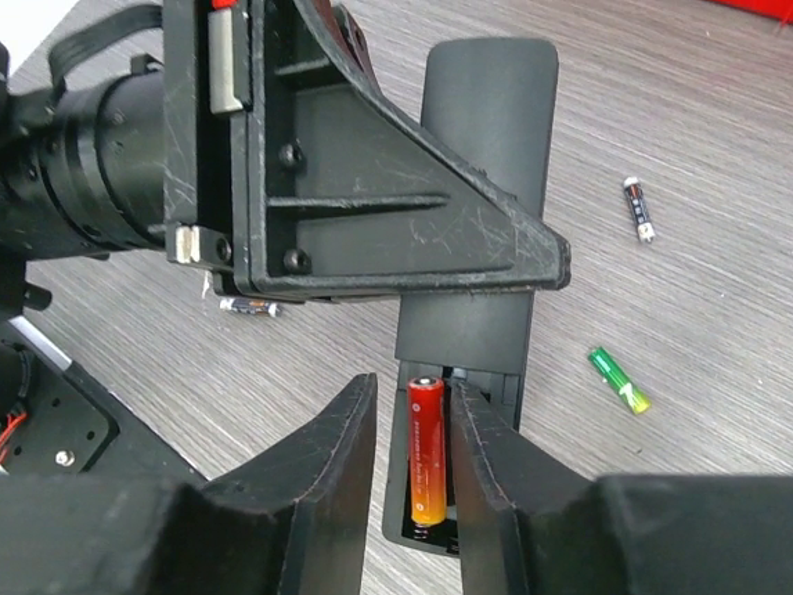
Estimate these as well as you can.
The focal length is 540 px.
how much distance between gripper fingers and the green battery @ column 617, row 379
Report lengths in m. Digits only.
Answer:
0.191
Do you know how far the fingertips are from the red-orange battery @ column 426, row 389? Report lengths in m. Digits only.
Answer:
0.004
